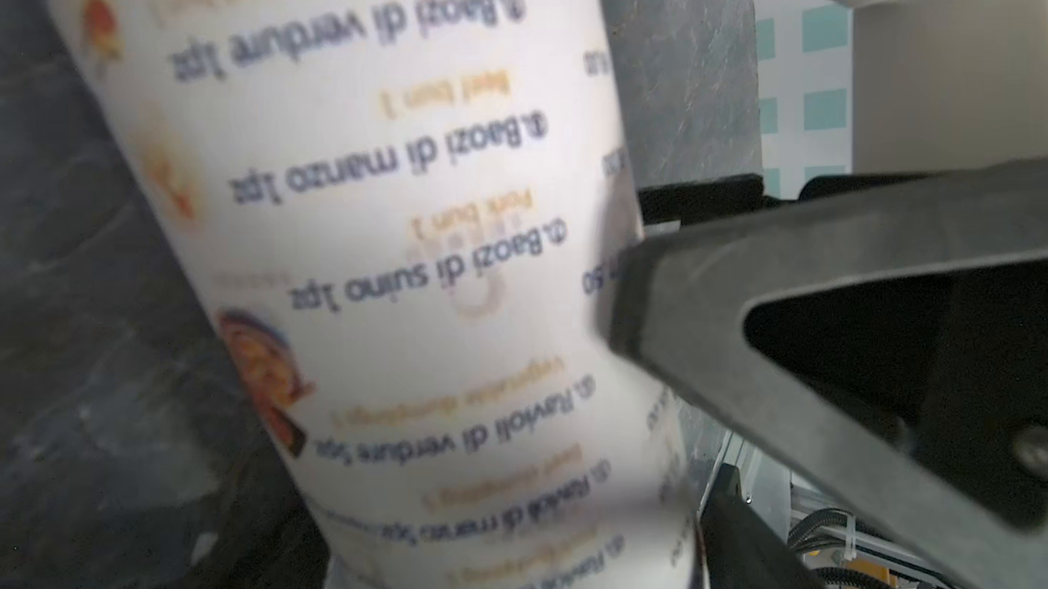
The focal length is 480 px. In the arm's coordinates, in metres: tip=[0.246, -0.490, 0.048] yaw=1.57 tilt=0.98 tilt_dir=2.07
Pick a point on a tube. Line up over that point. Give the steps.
Tube: at (412, 262)
Where the gripper would land: (402, 483)
Offset right in the image ≈ -0.037 m (measured parallel to the ground, though from here the point appears right of the landing spot)
Offset up in the image ≈ 0.053 m
Image right, in the arm's axes = (cos(yaw), sin(yaw)) = (cos(1.57), sin(1.57)) = (0.001, 1.000)
Image up, in the arm's axes = (-sin(yaw), cos(yaw)) = (-1.000, 0.001)
Move = offset right × image right + offset up × image up = -0.037 × (0.001, 1.000) + 0.053 × (-1.000, 0.001) = (-0.053, -0.037) m
Target = tip + move = (0.246, -0.490) + (-0.053, -0.037) = (0.193, -0.527) m
Distance to move = √((-0.053)² + (-0.037)²) = 0.065 m
Lined up already (within 0.02 m)? 0.065 ≥ 0.02, so no
